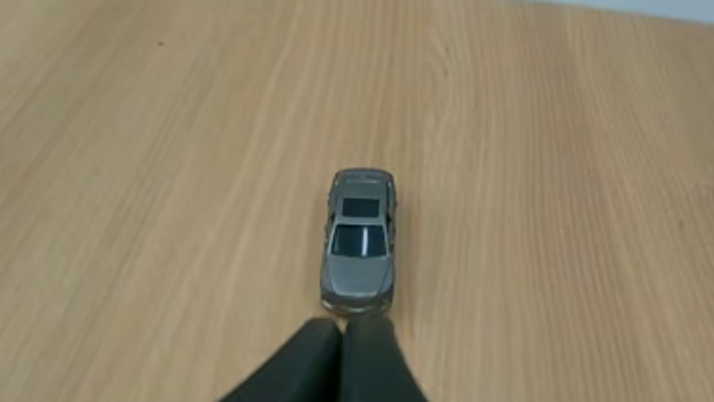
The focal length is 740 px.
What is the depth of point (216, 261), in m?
0.271
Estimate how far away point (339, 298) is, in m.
0.254
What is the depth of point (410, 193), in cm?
31.4
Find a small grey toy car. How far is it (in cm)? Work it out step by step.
Pixel: (360, 225)
Endpoints: (325, 240), (392, 243)
Apparent size = √((392 - 325)² + (243 - 240)²) = 67 px
Physical size ≈ 2.4 cm
Distance = focal length · physical size / apparent size = 740 · 2.4 / 67 = 26.5 cm
